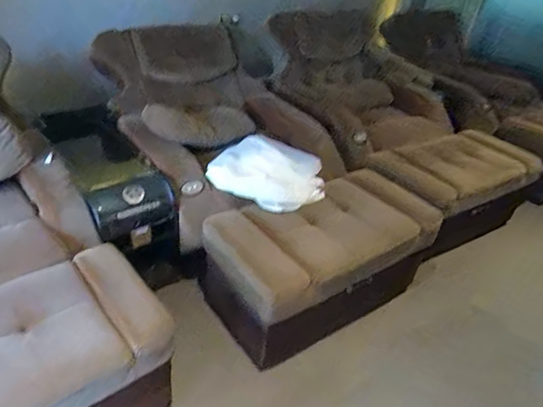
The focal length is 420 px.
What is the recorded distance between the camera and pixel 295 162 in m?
1.851

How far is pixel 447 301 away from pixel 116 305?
1.658m

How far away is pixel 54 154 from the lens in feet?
5.325

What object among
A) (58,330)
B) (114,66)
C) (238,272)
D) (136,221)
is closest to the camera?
(58,330)

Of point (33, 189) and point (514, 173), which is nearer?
point (33, 189)

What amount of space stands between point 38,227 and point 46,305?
37.3 centimetres

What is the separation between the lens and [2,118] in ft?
5.069

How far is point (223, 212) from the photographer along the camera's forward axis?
64.12 inches

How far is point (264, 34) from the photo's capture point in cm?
265.7

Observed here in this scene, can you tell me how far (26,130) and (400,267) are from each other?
1534 mm

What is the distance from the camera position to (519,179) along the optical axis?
184.9 cm

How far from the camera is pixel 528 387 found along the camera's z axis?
1741mm

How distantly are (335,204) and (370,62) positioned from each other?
1.412 meters

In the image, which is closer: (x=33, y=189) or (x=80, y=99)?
(x=33, y=189)

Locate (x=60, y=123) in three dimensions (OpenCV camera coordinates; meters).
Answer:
(-1.138, -0.429, 2.173)

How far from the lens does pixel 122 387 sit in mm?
1152

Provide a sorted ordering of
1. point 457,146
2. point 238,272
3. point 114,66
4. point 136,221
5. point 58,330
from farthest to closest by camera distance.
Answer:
1. point 457,146
2. point 114,66
3. point 136,221
4. point 238,272
5. point 58,330

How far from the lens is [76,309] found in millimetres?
1167

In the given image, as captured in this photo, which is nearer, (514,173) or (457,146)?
(514,173)

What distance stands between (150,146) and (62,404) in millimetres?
1067

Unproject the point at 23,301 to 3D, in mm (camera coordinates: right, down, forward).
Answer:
(-723, 286, 1172)

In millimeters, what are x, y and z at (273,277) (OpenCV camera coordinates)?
(4, 254, 1444)

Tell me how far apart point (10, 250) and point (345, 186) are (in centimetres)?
129.7
